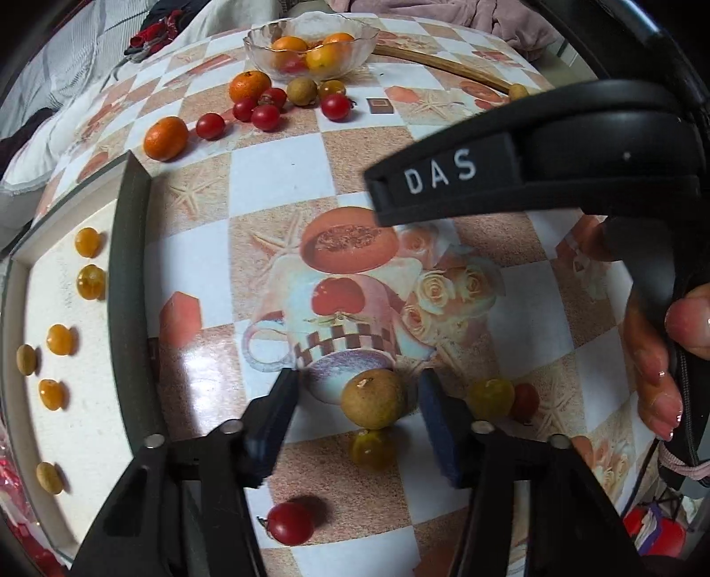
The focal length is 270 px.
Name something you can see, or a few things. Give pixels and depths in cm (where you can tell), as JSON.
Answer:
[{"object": "red tomato", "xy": [291, 523], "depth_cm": 8.9}, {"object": "brown longan", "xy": [374, 398], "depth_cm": 10.4}, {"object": "white tray", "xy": [89, 444]}, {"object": "bench", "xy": [275, 178], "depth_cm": 15.5}, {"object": "yellow tomato", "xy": [372, 448], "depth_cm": 10.3}]

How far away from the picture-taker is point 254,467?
6.5 cm

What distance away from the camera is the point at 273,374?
0.409 ft

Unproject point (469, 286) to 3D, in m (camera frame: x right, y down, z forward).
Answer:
(0.062, -0.009, 0.143)

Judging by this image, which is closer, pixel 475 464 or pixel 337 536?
pixel 475 464

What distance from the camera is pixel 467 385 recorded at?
129 millimetres

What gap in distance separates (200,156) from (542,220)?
260mm

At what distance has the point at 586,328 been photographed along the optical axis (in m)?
0.142

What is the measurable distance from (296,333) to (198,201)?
0.111 meters

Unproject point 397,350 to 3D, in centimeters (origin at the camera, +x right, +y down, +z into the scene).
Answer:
(2.0, 2.3, 13.2)

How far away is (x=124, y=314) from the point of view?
10.3 cm

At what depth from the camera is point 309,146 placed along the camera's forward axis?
164 mm

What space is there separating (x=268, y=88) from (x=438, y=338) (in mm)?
229

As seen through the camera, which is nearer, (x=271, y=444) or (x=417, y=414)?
(x=271, y=444)

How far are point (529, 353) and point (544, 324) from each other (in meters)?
0.023

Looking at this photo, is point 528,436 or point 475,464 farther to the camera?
point 528,436

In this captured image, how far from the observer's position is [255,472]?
0.210 feet

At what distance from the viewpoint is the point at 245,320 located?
131 mm
